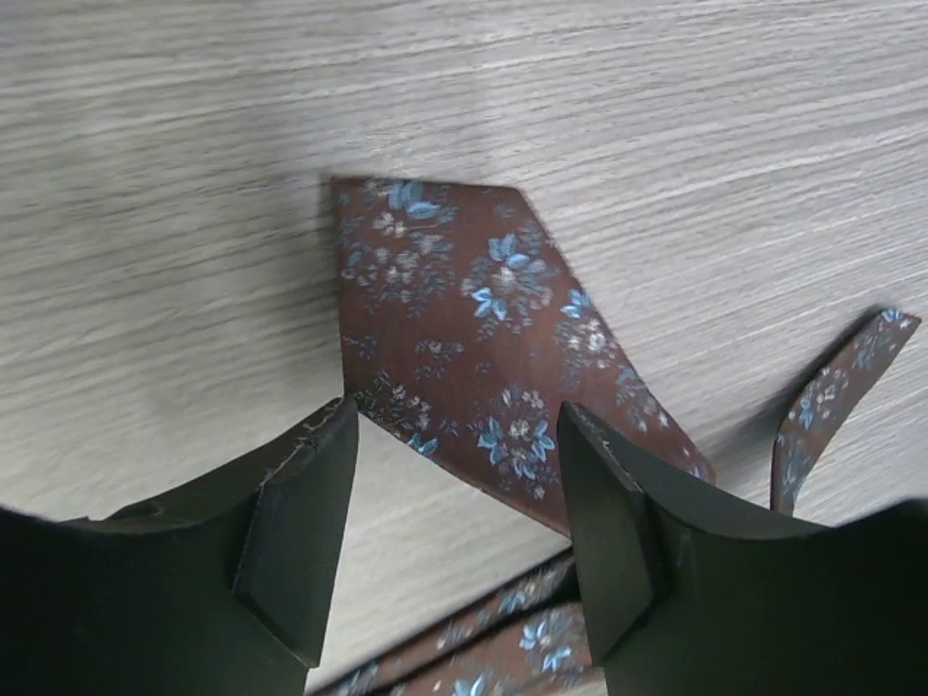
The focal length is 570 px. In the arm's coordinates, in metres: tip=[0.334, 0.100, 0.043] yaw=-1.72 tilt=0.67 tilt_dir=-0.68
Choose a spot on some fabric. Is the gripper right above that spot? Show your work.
Fabric: at (471, 329)
Going straight down, the gripper lands at: (432, 390)
Gap right in the picture ≈ 0.014 m
Gap up in the picture ≈ 0.016 m
Picture right, in the arm's axes = (cos(yaw), sin(yaw)) = (cos(-1.72), sin(-1.72)) = (-0.149, -0.989)
Picture up, in the arm's axes = (-sin(yaw), cos(yaw)) = (0.989, -0.149)
Move = gap right × picture right + gap up × picture up = 0.014 × (-0.149, -0.989) + 0.016 × (0.989, -0.149) = (0.014, -0.016) m
New position = tip + move = (0.334, 0.100) + (0.014, -0.016) = (0.348, 0.084) m
Distance to move = √(0.014² + (-0.016)²) = 0.021 m
Lined up (within 0.02 m)? 0.021 ≥ 0.02, so no
